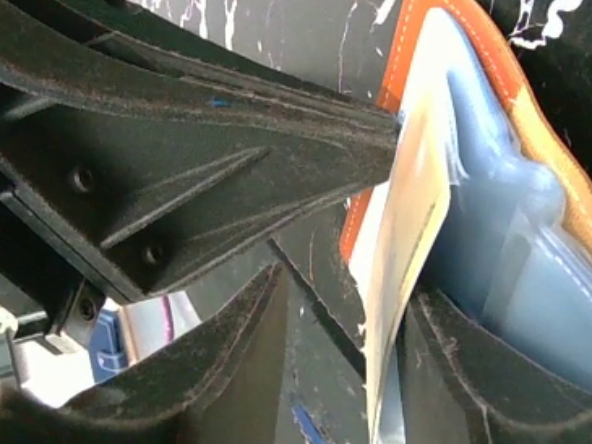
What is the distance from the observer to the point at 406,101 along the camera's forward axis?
0.162 m

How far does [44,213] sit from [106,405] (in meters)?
0.091

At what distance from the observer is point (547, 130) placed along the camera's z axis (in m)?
0.118

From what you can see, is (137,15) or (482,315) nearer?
(482,315)

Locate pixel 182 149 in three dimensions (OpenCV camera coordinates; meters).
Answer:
(-0.027, -0.018, 0.156)

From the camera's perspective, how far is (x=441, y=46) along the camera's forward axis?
0.142 metres

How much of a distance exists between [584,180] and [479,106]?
0.090 feet

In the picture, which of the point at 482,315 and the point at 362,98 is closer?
the point at 482,315

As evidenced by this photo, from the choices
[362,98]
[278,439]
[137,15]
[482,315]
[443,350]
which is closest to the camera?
[443,350]

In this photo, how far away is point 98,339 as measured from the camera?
0.751m

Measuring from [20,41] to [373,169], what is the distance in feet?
0.279

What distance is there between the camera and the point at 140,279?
0.563ft

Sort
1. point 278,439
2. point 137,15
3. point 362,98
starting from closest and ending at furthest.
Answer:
point 137,15
point 362,98
point 278,439

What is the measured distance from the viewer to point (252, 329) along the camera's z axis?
102 mm

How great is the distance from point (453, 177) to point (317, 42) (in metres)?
0.102

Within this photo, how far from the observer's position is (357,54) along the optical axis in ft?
0.619

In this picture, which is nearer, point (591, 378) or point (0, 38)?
point (591, 378)

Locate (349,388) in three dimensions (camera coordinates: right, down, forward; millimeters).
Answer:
(22, 67, 260)

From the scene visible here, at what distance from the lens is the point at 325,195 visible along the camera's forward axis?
168 mm

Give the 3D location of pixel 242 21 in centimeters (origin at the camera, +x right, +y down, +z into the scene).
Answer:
(-2.2, -8.3, 26.1)

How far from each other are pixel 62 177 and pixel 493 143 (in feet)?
0.321

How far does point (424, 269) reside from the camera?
13.9 cm

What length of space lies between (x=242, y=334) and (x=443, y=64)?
7.8 cm
